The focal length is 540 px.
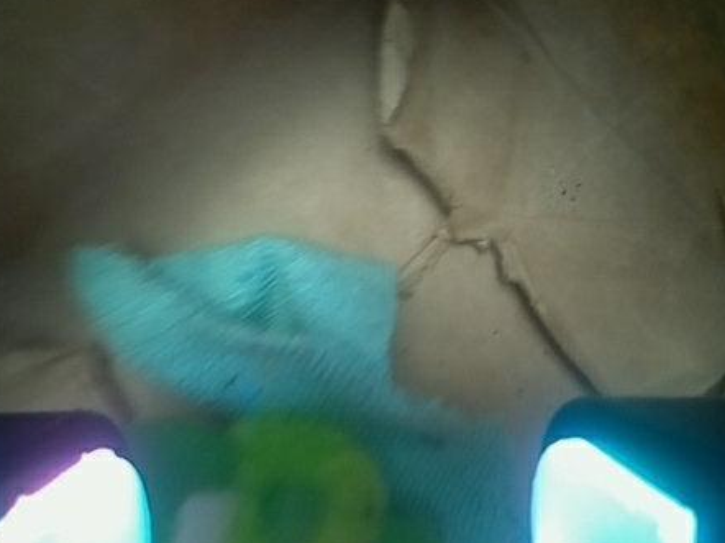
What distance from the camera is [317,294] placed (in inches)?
4.83

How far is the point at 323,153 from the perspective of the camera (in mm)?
140

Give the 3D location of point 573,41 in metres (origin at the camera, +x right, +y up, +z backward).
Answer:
(0.056, 0.060, -0.142)

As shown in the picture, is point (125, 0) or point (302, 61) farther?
point (302, 61)

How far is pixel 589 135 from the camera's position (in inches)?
5.83

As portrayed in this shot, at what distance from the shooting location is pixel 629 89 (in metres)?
0.144

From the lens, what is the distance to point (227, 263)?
0.409ft

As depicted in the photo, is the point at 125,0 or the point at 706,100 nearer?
the point at 125,0

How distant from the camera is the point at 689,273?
0.489 feet

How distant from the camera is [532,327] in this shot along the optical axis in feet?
0.482

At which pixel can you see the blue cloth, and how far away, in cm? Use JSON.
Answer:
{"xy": [261, 333], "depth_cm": 11.8}

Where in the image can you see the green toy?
(302, 515)

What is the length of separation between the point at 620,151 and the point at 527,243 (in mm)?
36

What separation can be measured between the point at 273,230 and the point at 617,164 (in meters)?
0.095

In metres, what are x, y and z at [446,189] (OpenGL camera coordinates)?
(0.021, 0.020, -0.137)

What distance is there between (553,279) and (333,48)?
0.274 ft

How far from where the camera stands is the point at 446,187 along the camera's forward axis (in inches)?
5.40
